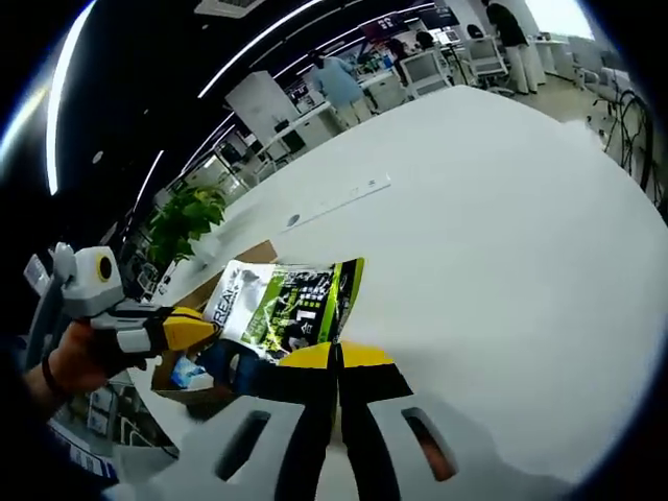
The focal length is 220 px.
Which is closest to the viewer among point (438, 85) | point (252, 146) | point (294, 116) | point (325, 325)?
point (325, 325)

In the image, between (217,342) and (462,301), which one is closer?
(217,342)

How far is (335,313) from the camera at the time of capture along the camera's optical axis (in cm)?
13.6

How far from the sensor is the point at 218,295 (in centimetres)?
18.7

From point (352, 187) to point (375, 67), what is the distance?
224.13 inches

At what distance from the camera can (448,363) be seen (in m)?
0.16

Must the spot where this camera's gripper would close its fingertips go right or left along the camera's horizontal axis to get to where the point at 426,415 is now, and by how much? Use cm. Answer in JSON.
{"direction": "right", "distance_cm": 1.7}

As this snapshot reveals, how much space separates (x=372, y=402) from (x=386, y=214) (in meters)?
0.32

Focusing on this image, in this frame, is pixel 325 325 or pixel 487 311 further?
pixel 487 311

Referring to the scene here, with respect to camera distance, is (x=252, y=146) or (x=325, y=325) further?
(x=252, y=146)

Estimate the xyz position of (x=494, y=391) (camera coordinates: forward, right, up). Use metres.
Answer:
(0.116, 0.133, -0.121)

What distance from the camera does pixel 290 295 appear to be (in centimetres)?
16.2

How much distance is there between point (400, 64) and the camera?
1555 millimetres

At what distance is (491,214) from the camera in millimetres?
230

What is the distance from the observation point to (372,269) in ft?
0.95

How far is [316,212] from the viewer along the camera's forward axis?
1.612ft

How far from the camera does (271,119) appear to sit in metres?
4.67

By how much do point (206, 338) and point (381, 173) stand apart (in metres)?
0.43

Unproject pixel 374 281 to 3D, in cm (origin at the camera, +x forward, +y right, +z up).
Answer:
(27.6, 5.0, -4.4)

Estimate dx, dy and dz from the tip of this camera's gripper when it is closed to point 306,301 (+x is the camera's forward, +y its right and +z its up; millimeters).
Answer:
(24, -32, 17)

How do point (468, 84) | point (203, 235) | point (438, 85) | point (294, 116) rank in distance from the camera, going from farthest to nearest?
1. point (294, 116)
2. point (468, 84)
3. point (438, 85)
4. point (203, 235)

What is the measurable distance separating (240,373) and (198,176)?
6.48m

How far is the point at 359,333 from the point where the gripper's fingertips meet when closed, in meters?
0.12

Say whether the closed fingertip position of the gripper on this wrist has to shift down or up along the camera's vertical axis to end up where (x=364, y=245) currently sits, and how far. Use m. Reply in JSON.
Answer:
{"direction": "up", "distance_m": 0.057}

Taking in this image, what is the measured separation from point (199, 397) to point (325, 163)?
71.3 cm

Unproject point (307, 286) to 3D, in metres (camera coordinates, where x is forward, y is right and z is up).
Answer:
(0.159, -0.020, -0.029)

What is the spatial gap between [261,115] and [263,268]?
580.1 cm
